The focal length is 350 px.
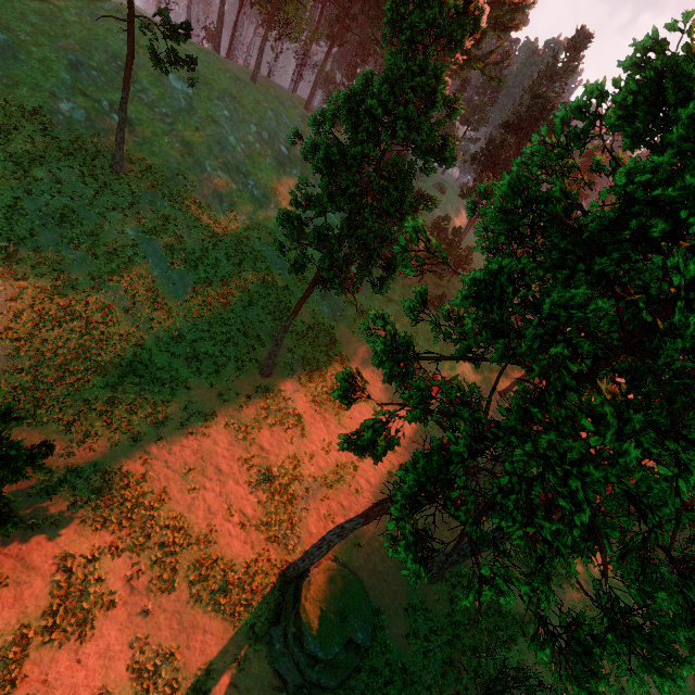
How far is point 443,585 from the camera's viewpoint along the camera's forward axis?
23203 millimetres

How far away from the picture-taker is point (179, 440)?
70.5 ft

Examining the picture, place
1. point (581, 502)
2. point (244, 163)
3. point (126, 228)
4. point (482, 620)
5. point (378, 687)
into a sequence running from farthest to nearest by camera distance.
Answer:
point (244, 163)
point (126, 228)
point (482, 620)
point (378, 687)
point (581, 502)

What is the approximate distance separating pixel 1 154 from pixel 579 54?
285 feet

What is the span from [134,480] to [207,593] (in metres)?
7.07

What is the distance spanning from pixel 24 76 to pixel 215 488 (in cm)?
3536

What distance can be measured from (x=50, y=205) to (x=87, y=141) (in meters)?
8.54

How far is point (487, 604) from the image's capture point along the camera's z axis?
2347cm

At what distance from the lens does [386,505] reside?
14.5 meters

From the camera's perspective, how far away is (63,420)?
1917 centimetres

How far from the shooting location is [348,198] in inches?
663

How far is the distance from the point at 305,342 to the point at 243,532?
53.1 ft

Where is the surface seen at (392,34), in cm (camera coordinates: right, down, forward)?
(180, -1254, 1391)

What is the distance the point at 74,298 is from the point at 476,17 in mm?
26620

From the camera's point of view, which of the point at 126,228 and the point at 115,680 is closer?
the point at 115,680

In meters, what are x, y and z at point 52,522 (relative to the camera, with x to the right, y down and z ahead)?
(-13.61, 8.10, 16.05)

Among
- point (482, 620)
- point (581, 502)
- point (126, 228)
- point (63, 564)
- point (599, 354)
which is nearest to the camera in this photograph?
point (581, 502)

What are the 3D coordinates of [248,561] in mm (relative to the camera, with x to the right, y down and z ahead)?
(-5402, 11659, 18891)

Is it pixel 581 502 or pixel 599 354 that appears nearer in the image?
pixel 581 502

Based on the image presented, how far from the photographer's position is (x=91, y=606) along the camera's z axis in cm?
1478

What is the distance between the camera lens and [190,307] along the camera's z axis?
26984 millimetres

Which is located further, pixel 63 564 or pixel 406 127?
pixel 63 564

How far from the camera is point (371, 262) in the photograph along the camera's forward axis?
18.3 meters
